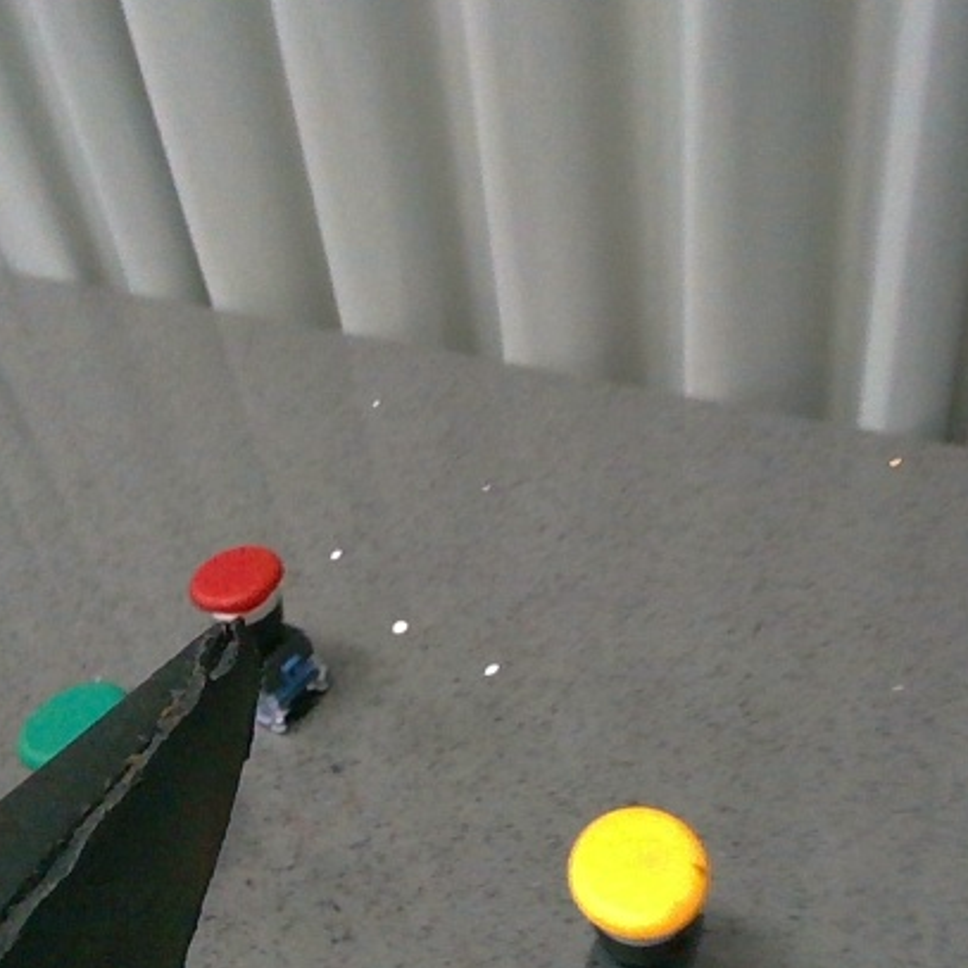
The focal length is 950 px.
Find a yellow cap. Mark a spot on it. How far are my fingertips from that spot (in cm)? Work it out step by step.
Where the fingertips would meet: at (608, 644), depth ~ 10.0 cm
Yellow cap: at (636, 862), depth ~ 25.9 cm
Ahead = object depth - fingertip depth = 25.9 - 10.0 = 15.9 cm
Right of the fingertips ~ 2.0 cm
Down from the fingertips ~ 9.6 cm
Distance = sqrt(ahead**2 + right**2 + down**2) = sqrt(15.9**2 + 2.0**2 + 9.6**2) = 18.7 cm
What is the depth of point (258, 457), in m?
0.61
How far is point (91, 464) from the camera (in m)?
0.62
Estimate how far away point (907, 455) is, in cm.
54.4
